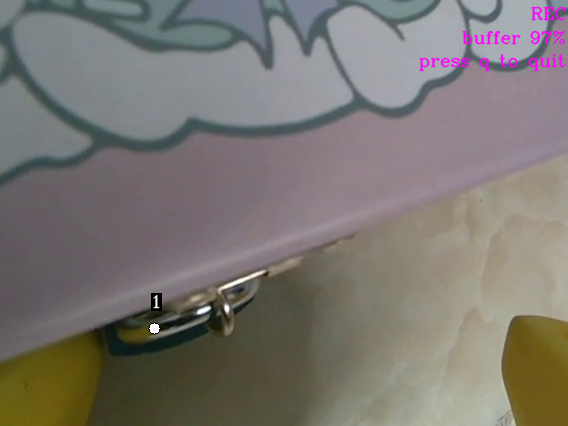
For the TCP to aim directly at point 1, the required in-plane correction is 2.5 cm to the left and 0.7 cm up.
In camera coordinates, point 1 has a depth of 8.6 cm.
